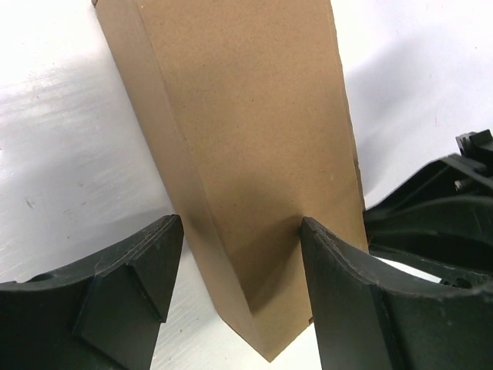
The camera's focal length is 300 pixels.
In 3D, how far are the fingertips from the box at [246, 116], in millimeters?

My estimate: 50 millimeters.

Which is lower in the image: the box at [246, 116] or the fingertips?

The fingertips are lower in the image.

